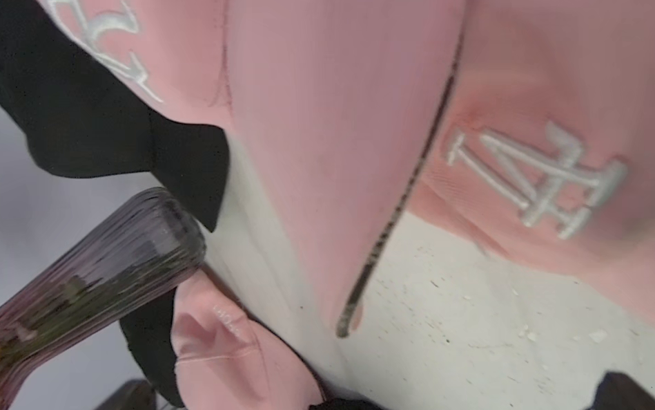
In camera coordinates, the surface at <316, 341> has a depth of 461 mm.
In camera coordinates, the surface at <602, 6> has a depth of 86 mm.
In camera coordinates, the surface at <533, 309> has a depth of 225 mm.
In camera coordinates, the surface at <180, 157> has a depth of 406 mm.
